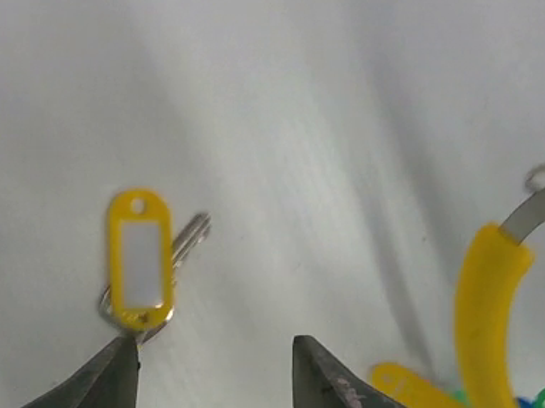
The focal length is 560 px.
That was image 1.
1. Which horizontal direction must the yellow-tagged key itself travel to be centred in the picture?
right
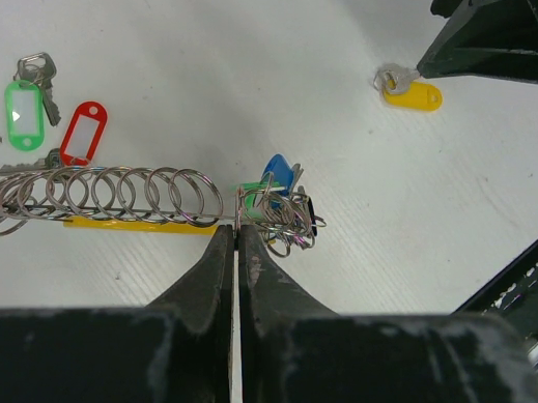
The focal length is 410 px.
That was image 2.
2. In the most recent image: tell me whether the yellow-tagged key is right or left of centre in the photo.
right
